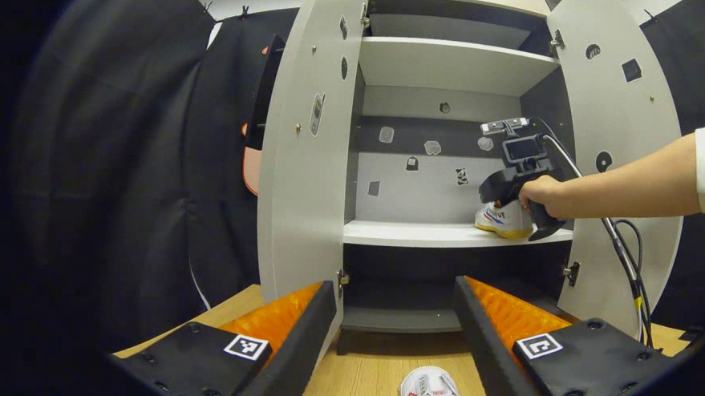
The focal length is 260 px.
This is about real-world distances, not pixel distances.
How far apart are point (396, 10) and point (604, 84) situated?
561mm

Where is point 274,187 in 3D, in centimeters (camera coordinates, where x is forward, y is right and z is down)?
(19.8, -6.2, -0.8)

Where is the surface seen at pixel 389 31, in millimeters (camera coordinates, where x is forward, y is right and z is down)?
(628, 93, -576)

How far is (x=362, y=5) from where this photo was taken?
400 mm

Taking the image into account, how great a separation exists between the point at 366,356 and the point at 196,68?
1.26 metres

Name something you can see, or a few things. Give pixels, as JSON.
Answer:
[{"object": "wooden table", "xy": [355, 394]}]

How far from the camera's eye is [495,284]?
1.907 ft

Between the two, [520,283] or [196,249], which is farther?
[196,249]

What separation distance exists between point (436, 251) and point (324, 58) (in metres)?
0.61

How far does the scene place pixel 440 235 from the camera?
0.48 meters

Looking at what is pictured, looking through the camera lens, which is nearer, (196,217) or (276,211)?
(276,211)

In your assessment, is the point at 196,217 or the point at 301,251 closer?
the point at 301,251

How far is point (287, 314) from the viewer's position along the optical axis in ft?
0.38

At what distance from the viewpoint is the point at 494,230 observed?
1.444ft

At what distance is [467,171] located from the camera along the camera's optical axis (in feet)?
2.25

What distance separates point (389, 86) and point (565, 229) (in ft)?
2.18

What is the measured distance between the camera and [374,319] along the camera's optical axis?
45.6 centimetres

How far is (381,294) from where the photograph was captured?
0.58 metres
